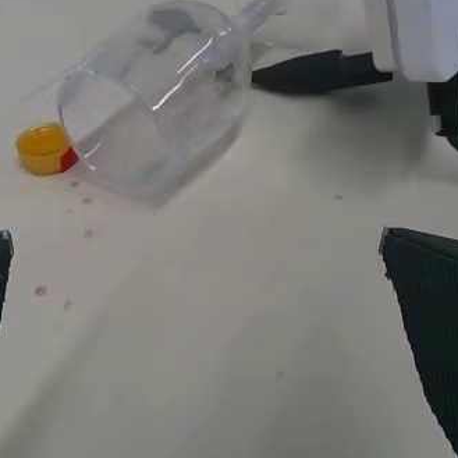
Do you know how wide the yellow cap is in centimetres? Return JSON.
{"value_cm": 2.5}
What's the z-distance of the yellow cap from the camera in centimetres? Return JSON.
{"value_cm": 26.5}
